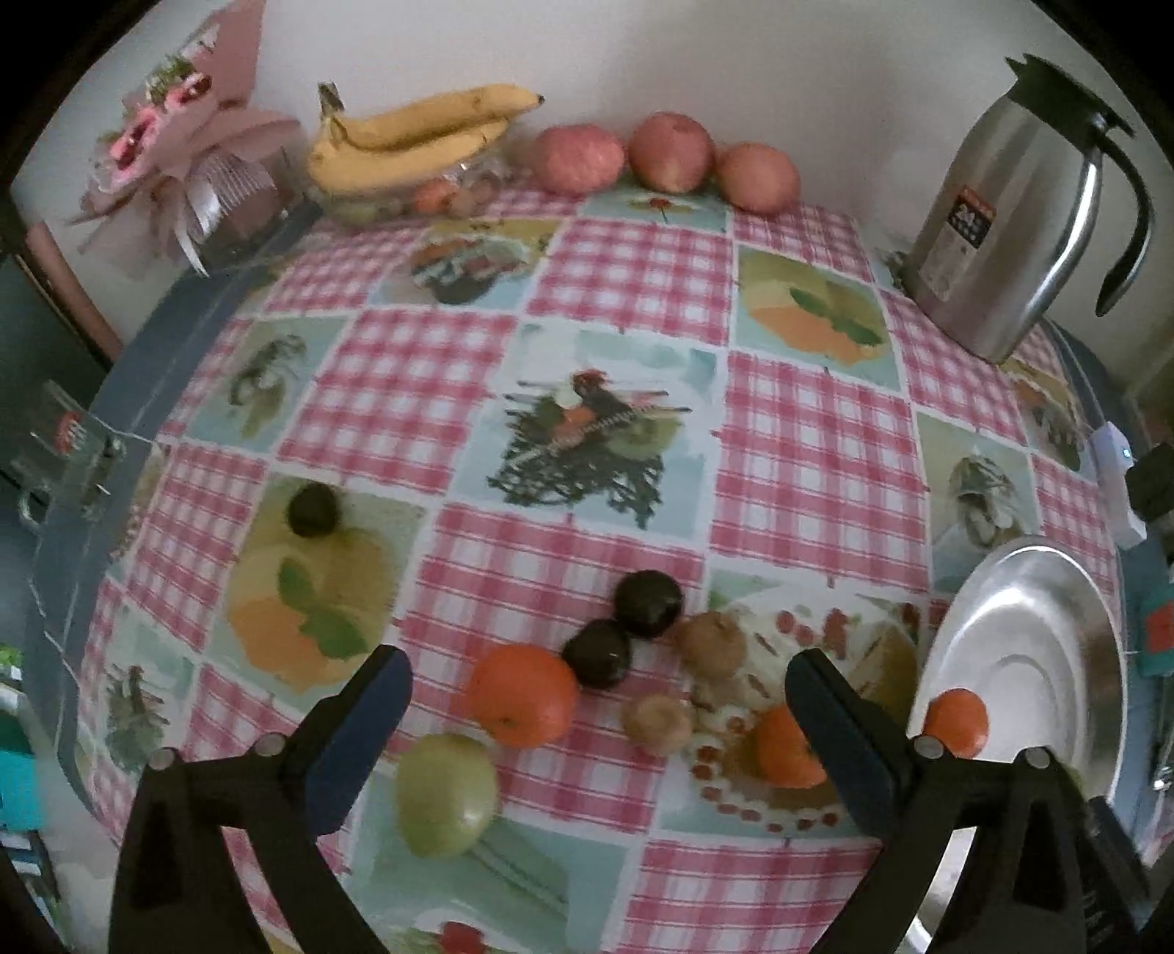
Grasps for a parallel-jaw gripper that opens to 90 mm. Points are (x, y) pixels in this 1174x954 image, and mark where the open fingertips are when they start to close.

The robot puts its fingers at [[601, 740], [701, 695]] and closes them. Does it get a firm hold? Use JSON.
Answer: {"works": true}

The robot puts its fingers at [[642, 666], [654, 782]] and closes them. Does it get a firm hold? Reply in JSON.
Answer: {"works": true}

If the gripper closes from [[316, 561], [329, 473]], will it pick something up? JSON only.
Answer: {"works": true}

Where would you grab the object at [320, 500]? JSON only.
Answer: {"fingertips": [[293, 558], [346, 476]]}

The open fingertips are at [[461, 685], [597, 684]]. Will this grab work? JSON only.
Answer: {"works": true}

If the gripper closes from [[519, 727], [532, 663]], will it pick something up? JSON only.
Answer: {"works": false, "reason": "too_narrow"}

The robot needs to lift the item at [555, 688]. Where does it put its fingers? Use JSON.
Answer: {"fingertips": [[525, 622], [531, 769]]}

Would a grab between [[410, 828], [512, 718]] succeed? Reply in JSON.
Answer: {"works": false, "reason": "blocked"}

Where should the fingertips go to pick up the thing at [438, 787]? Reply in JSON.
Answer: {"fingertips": [[390, 782], [533, 800]]}

